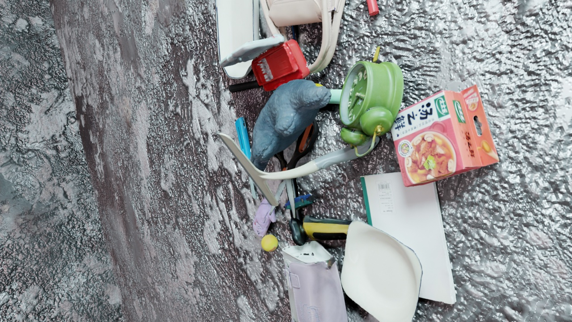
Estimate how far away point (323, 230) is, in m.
0.780
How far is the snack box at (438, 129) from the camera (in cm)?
58.1
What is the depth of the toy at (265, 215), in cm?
98.2
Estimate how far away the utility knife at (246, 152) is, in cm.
102.7
